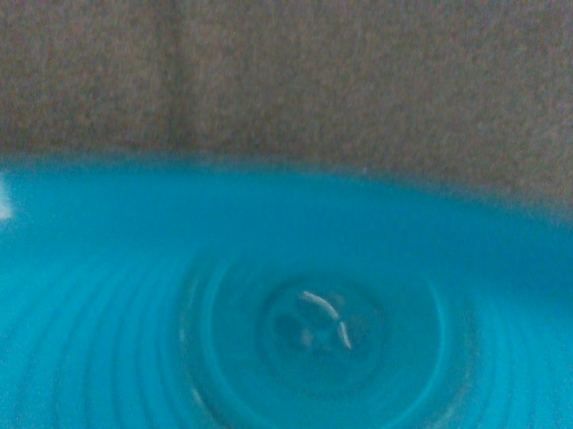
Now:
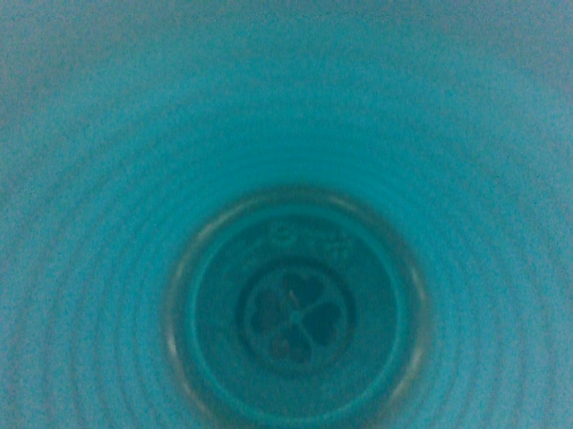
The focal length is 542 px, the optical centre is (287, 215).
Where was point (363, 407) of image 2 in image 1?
out of view
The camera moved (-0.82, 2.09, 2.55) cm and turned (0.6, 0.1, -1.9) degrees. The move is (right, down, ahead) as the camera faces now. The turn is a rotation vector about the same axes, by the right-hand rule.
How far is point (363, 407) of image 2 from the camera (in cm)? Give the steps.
Match in image 1: out of view, so can't triangulate
Estimated depth ≈ 11.1 cm
